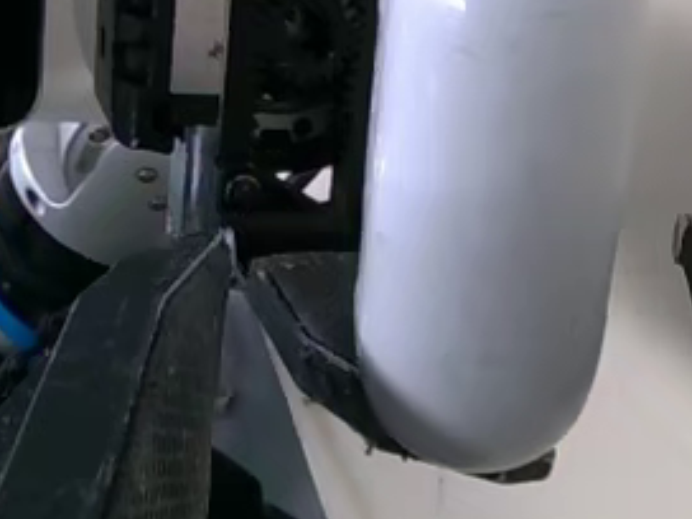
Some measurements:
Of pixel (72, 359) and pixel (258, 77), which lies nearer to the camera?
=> pixel (72, 359)
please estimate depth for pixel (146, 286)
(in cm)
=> 8.3 cm
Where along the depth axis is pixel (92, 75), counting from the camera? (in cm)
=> 16.6 cm
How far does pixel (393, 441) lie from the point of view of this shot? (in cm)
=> 9.5 cm
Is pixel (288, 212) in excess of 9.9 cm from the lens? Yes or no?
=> yes
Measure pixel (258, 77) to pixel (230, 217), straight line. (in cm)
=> 2.2 cm
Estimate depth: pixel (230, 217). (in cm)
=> 15.6 cm
